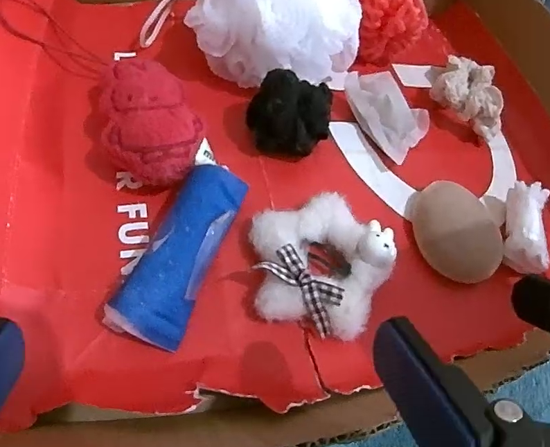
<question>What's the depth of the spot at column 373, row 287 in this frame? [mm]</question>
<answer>170 mm</answer>
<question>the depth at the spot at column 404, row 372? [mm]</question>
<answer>94 mm</answer>
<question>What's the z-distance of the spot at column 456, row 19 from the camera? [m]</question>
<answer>0.305 m</answer>
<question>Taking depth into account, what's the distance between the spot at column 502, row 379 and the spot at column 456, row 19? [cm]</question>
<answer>29.0 cm</answer>
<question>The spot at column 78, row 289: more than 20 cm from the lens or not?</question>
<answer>no</answer>
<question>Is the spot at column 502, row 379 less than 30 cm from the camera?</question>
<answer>yes</answer>
